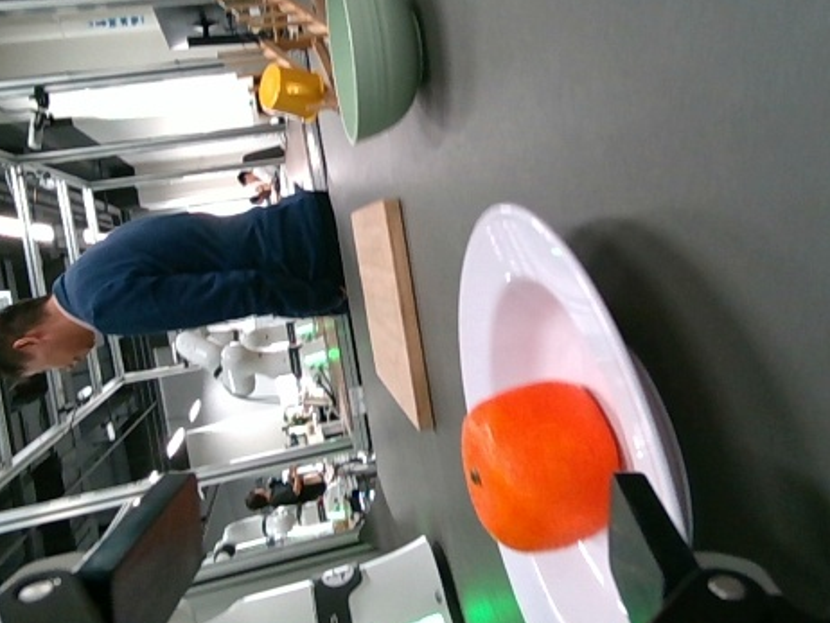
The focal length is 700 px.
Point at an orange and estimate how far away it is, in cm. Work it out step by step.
Pixel: (541, 449)
Edge pixels: (517, 387), (569, 542)
Size in pixels = √((569 − 517)² + (542 − 387)²) = 163 px
True size ≈ 6.2 cm
Distance from the camera = focal length × true size ÷ size in pixels = 700 × 6.2 ÷ 163 = 26.6 cm
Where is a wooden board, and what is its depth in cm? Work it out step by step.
Pixel: (378, 225)
Edge pixels: (374, 203), (407, 414)
Size in pixels = √((407 − 374)² + (414 − 203)²) = 214 px
True size ≈ 23.9 cm
Distance from the camera = focal length × true size ÷ size in pixels = 700 × 23.9 ÷ 214 = 78.2 cm
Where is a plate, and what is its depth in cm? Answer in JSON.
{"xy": [536, 320], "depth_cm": 31.7}
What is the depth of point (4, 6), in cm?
131.9
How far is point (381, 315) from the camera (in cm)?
85.1
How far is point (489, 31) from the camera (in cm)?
36.6
